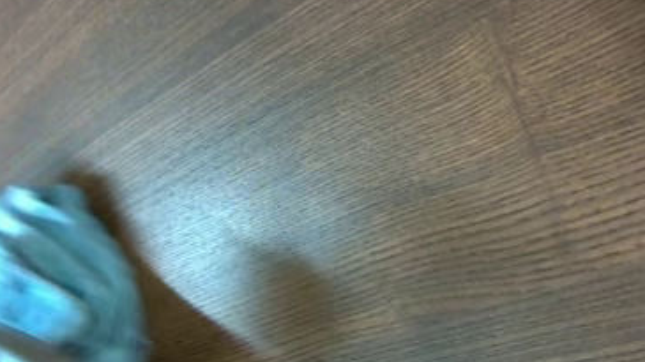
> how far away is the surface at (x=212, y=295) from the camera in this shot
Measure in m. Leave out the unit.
0.290
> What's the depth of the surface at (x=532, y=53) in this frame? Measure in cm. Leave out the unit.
21.0
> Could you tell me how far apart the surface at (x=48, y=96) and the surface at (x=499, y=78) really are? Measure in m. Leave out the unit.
0.267
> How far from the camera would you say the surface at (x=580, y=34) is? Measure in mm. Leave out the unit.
201
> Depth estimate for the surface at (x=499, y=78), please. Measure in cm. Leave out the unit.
21.6
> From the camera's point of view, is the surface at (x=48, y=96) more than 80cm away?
No.
